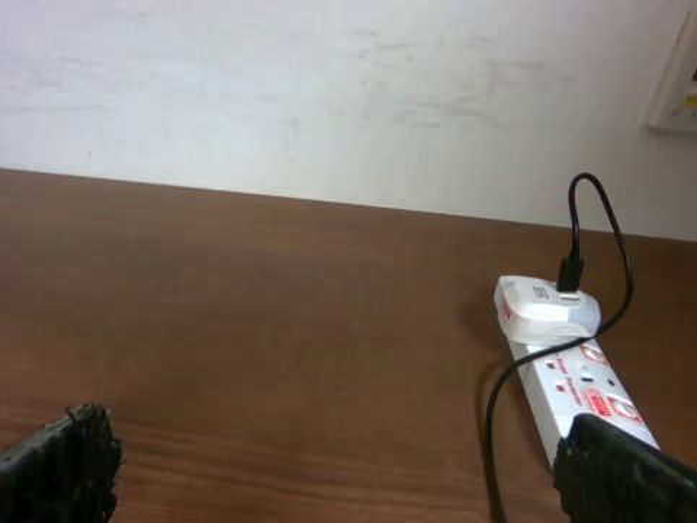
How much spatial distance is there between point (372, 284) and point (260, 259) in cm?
11.7

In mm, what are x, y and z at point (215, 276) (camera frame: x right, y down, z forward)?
(-126, 14, 446)

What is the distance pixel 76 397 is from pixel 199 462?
0.101 metres

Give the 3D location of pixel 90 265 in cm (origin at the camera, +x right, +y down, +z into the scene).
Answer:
(-24.4, 0.3, 44.2)

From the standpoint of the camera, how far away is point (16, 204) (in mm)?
539

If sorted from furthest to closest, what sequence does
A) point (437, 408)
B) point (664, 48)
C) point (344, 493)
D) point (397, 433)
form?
point (664, 48)
point (437, 408)
point (397, 433)
point (344, 493)

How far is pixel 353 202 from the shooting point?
2.038ft

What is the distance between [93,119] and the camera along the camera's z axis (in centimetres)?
58.3

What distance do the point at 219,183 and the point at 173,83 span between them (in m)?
0.132

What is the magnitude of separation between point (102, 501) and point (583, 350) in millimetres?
346

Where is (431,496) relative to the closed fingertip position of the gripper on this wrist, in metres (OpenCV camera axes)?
(0.049, 0.100, 0.175)

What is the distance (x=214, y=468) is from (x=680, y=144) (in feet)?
2.000

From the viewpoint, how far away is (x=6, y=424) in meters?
0.283

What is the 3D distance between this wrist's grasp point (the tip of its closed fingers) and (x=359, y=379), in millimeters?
255

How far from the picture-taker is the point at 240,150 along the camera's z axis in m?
0.594

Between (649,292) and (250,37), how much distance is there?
51.4cm

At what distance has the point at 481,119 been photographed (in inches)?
21.97

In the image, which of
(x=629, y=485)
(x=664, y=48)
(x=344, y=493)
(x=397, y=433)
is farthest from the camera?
(x=664, y=48)

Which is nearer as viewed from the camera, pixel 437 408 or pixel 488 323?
pixel 437 408

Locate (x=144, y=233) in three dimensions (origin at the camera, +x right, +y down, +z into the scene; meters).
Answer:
(-0.220, -0.031, 0.504)

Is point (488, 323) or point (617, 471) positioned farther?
point (488, 323)

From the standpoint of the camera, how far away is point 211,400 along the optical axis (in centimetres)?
31.5

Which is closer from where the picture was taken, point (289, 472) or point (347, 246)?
point (289, 472)

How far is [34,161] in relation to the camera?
616mm

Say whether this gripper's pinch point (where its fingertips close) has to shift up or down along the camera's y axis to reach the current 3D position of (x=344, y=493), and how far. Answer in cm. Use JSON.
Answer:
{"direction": "down", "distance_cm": 9.7}

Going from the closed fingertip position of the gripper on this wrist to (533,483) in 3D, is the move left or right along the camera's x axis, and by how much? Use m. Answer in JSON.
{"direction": "right", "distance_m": 0.113}

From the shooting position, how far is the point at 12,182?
23.19 inches
